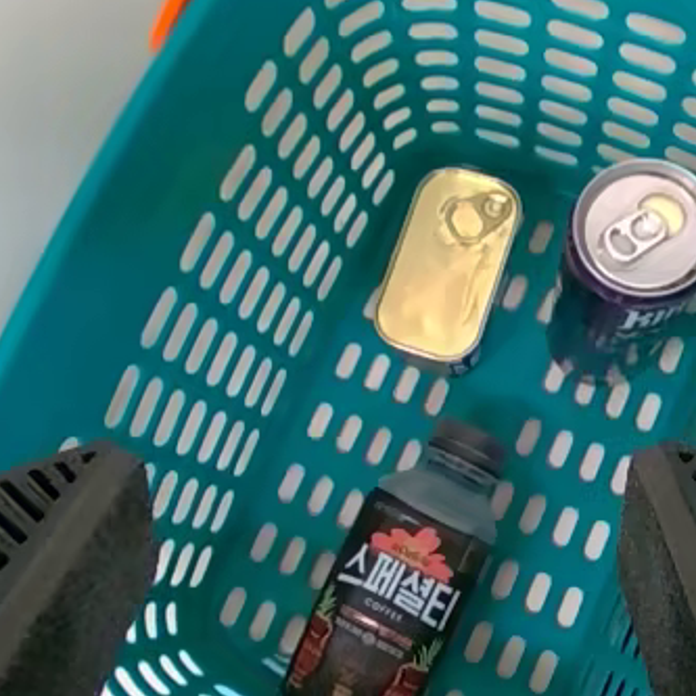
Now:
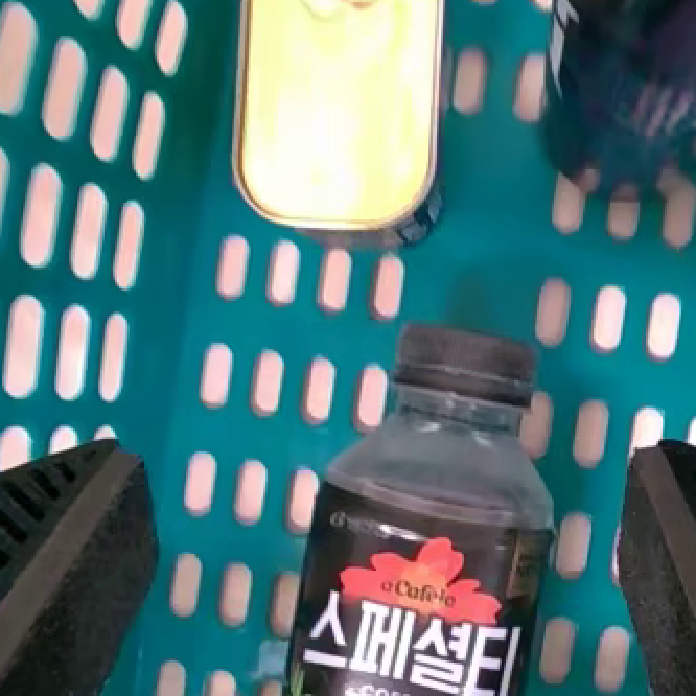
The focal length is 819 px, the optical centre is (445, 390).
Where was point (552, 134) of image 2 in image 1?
[552, 335]
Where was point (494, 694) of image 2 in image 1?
[436, 624]
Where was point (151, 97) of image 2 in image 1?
[337, 258]
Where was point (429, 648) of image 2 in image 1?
[408, 586]
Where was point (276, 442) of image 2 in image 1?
[344, 469]
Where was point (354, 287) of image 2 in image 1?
[416, 391]
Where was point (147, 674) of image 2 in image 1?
[221, 592]
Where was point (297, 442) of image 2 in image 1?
[357, 472]
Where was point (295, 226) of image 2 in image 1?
[395, 347]
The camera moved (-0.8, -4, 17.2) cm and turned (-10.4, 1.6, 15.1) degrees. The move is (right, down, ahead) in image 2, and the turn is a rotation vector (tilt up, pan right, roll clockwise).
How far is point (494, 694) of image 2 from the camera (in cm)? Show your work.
Match in image 1: (436, 624)
Lens distortion: small
Corrected for the turn = (436, 624) rotated by (10.4, -1.6, -15.1) degrees = (454, 469)
Shift in y = 469 - 694 = -225 px
Pixels from centre = 469 - 390 = 79 px
Depth = (focal length · move down - pixels from centre · move ahead) / shift = (819 · (-4) - 79 · 17.2) / (-225) = (-3276 - 1358.8) / (-225) = -4634.8 / (-225) = 20.6 cm
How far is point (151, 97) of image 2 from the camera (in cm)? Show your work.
Match in image 1: (337, 258)
Lens distortion: small
Corrected for the turn = (337, 258) rotated by (10.4, -1.6, -15.1) degrees = (256, 138)
Shift in x = 256 - 151 = 105 px
Pixels from centre = 256 - 445 = -189 px
Depth = (focal length · move right - pixels from centre · move ahead) / shift = (819 · (-0.8) - (-189) · 17.2) / 105 = (-655.2 - (-3250.8)) / 105 = 2595.6 / 105 = 24.7 cm
